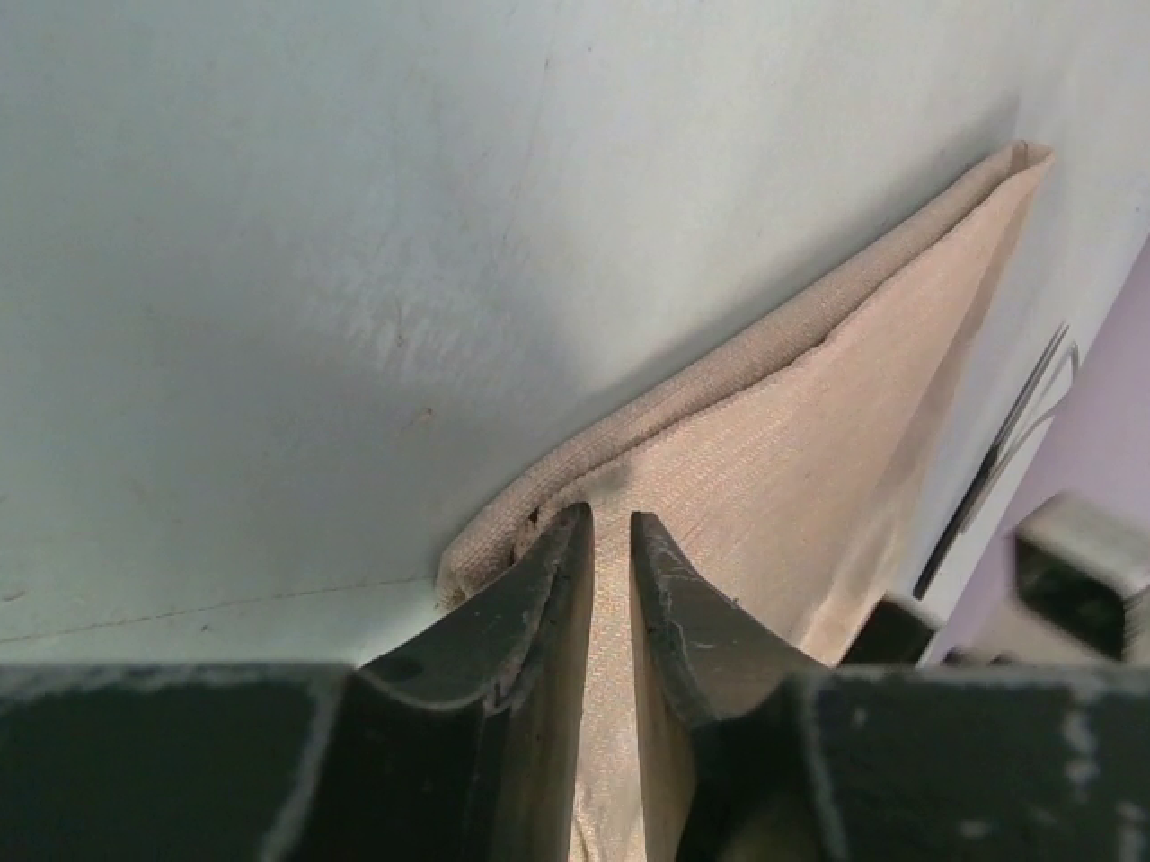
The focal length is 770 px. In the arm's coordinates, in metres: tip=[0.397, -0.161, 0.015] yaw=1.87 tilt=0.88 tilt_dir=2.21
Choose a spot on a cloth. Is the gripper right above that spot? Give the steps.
Cloth: at (768, 449)
Going straight down, the gripper lands at: (585, 518)
Gap right in the picture ~ 0.067 m
Gap up in the picture ~ -0.020 m, after correcting for the viewing angle (in raw pixels, the point is above the landing spot)
Picture right, in the arm's axes = (cos(yaw), sin(yaw)) = (cos(1.87), sin(1.87)) = (-0.295, 0.956)
Picture up, in the arm's axes = (-sin(yaw), cos(yaw)) = (-0.956, -0.295)
Move = gap right * picture right + gap up * picture up = 0.067 * (-0.295, 0.956) + (-0.020) * (-0.956, -0.295) = (-0.001, 0.070) m
Target = tip + move = (0.397, -0.161) + (-0.001, 0.070) = (0.396, -0.091) m
Length of the move = sqrt((-0.001)**2 + 0.070**2) = 0.070 m
Lined up (within 0.02 m)? 0.070 >= 0.02, so no
